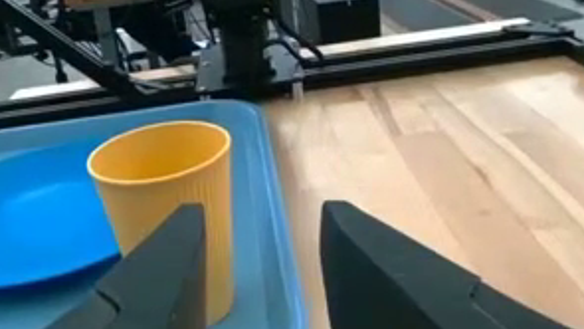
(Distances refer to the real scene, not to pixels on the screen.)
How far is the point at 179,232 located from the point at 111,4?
200.0 centimetres

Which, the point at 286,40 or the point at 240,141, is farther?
the point at 286,40

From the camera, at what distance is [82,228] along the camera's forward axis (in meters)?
0.499

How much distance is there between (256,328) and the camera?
0.378 metres

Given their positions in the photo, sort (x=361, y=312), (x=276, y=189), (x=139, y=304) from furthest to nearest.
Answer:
(x=276, y=189)
(x=361, y=312)
(x=139, y=304)

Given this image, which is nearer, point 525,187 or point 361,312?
point 361,312

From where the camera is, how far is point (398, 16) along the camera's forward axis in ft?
12.604

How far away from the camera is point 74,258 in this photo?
458 millimetres

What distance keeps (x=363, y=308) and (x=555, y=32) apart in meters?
0.781

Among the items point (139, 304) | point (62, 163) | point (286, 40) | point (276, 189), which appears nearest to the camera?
point (139, 304)

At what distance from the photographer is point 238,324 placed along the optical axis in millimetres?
383

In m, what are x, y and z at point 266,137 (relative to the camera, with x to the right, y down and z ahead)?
(-0.025, -0.025, 0.581)

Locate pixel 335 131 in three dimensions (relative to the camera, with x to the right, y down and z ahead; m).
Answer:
(0.040, -0.033, 0.638)

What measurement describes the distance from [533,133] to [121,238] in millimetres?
392

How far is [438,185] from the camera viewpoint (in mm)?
518

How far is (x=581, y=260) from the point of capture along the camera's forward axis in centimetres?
41.3

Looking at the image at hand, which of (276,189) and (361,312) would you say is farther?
(276,189)

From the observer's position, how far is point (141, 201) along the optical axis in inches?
12.92

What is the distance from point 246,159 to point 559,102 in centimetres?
31.1

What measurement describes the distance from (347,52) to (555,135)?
0.975 feet

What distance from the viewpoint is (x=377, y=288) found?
83 mm

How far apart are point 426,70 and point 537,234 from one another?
362 mm

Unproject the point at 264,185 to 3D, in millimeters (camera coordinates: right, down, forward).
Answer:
(-23, 16, 509)
